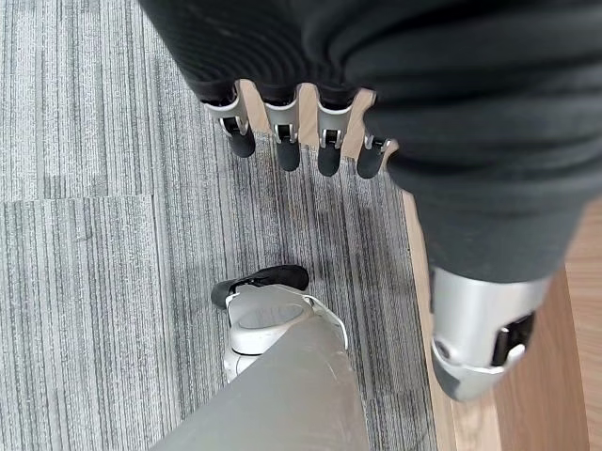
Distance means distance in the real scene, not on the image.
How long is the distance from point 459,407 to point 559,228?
644 millimetres

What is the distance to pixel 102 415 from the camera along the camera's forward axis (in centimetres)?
48.8

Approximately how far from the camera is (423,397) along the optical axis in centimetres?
62.1

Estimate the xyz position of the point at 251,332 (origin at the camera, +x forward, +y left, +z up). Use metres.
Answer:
(0.238, 0.047, -0.073)

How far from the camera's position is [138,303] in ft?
1.69

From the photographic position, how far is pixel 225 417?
0.11m

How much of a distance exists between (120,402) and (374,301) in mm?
492

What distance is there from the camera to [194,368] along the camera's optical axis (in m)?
0.53

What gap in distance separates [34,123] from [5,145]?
5.8 cm

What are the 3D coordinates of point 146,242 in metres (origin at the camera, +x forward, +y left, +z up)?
(0.525, 0.290, -0.002)

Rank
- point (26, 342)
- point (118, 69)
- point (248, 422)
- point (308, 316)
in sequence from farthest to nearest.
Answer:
point (118, 69), point (26, 342), point (308, 316), point (248, 422)

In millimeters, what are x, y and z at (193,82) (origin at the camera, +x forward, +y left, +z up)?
(94, 37, 51)

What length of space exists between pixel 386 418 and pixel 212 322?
1.295 ft

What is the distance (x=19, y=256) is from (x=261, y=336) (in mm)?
512

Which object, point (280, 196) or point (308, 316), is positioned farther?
point (280, 196)

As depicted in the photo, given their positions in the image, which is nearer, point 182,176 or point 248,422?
point 248,422

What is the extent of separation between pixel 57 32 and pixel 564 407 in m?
1.23

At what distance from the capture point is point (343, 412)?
13.7 centimetres

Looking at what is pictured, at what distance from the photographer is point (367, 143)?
0.16 m

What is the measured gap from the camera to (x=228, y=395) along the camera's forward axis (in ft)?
0.41

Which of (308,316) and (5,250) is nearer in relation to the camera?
(308,316)

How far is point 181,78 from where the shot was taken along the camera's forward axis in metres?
0.56

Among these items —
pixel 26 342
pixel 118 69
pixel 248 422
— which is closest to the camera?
pixel 248 422
